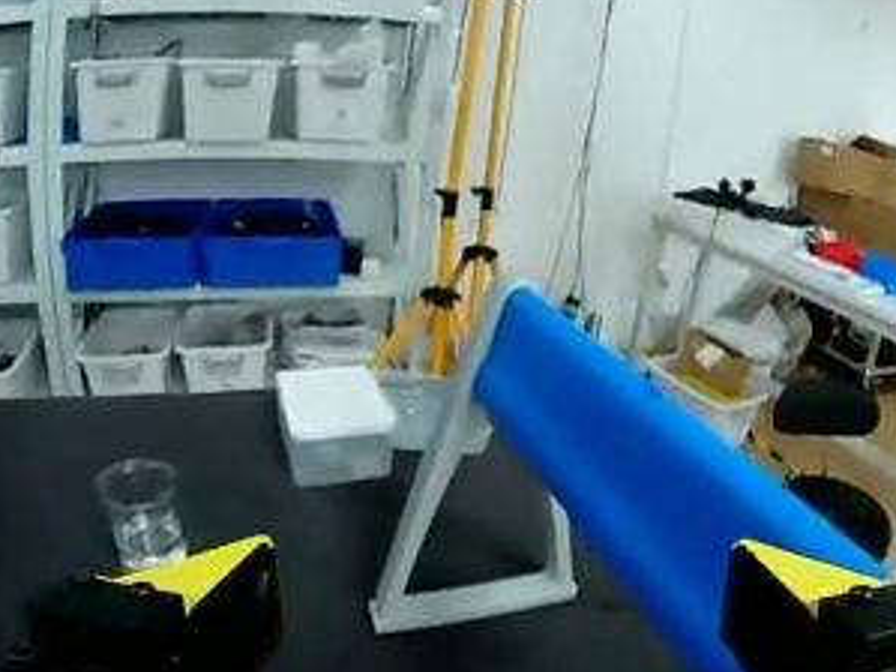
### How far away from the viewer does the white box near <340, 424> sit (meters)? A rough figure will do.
about 0.59m

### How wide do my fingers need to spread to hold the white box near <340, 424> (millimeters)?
about 114mm

